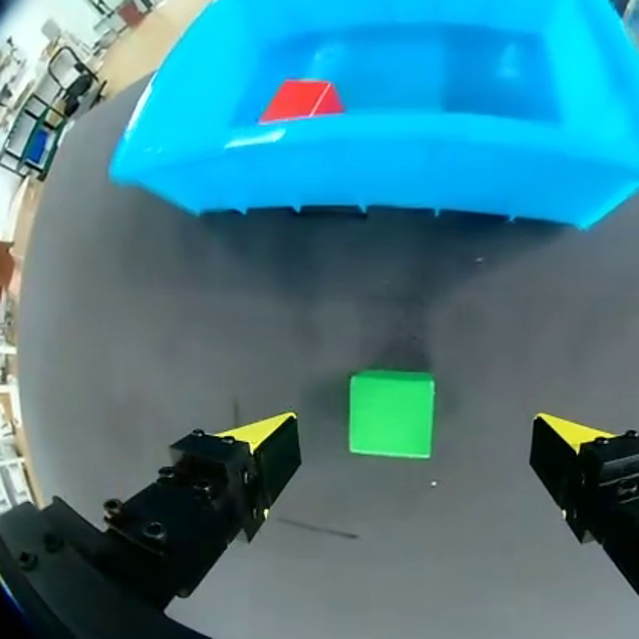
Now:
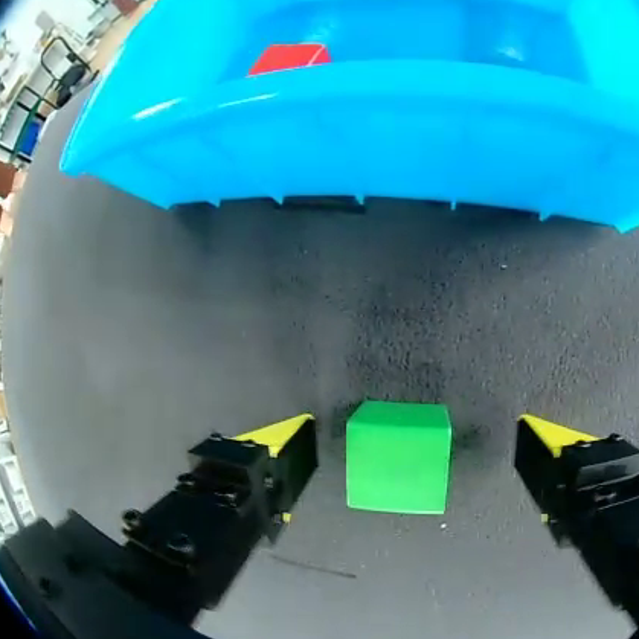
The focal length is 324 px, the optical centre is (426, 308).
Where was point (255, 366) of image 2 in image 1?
[270, 349]
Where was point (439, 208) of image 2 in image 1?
[426, 213]
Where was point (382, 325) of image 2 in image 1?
[379, 311]
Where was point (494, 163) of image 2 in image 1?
[465, 176]
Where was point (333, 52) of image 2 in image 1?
[338, 88]
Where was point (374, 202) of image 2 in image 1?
[374, 209]
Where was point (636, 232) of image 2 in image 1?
[596, 228]
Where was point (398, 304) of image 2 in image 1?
[393, 294]
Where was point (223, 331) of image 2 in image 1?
[243, 320]
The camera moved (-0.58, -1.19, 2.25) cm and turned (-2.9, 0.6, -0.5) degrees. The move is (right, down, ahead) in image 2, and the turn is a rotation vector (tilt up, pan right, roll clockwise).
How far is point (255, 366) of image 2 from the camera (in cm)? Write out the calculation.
Match in image 1: (270, 349)
Lens distortion: too large to triangulate
Estimated depth ~ 11.6 cm
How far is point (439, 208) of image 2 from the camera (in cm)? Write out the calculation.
Match in image 1: (426, 213)
Lens distortion: small
Corrected for the turn = (426, 213) rotated by (2.9, -0.6, 0.5) degrees = (423, 195)
Disparity in x = 423 - 439 = -16 px
Pixels from centre = 423 - 426 = -3 px
Depth = (focal length * move right - pixels from centre * move ahead) / disparity = (324 * (-0.58) - (-3) * 2.25) / (-16) = (-187.92 - (-6.75)) / (-16) = -181.17 / (-16) = 11.3 cm
